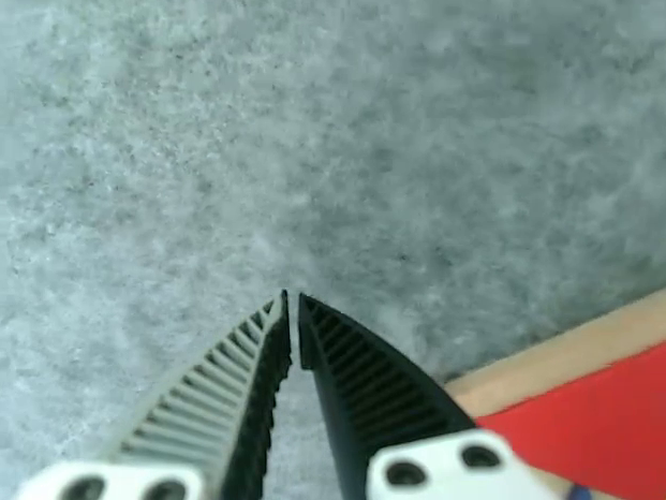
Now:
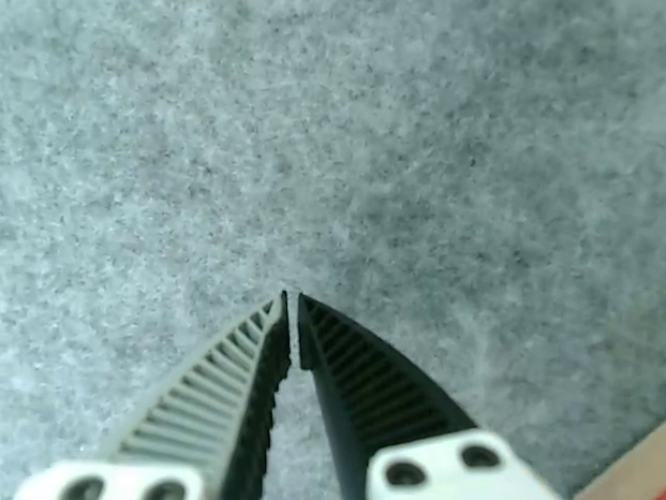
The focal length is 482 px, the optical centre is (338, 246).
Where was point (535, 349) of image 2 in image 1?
[466, 344]
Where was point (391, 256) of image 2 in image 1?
[316, 266]
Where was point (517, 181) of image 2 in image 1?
[429, 183]
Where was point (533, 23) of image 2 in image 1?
[428, 29]
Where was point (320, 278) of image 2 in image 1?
[247, 293]
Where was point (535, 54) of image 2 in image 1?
[433, 59]
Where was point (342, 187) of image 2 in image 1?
[261, 201]
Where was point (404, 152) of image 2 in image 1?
[318, 163]
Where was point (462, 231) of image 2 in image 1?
[381, 235]
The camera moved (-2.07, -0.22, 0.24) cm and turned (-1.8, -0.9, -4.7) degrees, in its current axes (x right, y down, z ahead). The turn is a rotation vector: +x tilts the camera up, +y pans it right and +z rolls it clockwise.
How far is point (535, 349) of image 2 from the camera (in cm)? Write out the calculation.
Same point in image 1: (466, 344)
Lens distortion: small
Corrected for the turn = (466, 344) rotated by (1.8, 0.9, 4.7) degrees = (465, 339)
Disparity in x = 465 - 535 = -70 px
Pixels from centre = 465 - 338 = 127 px
Depth = (focal length * move right - pixels from centre * move ahead) / disparity = (482 * (-2.07) - 127 * 0.24) / (-70) = (-997.74 - 30.48) / (-70) = -1028.22 / (-70) = 14.7 cm
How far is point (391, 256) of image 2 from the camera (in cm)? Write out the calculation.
Same point in image 1: (316, 266)
Lens distortion: small
Corrected for the turn = (316, 266) rotated by (1.8, 0.9, 4.7) degrees = (323, 249)
Disparity in x = 323 - 391 = -68 px
Pixels from centre = 323 - 338 = -15 px
Depth = (focal length * move right - pixels from centre * move ahead) / disparity = (482 * (-2.07) - (-15) * 0.24) / (-68) = (-997.74 - (-3.6)) / (-68) = -994.14 / (-68) = 14.6 cm
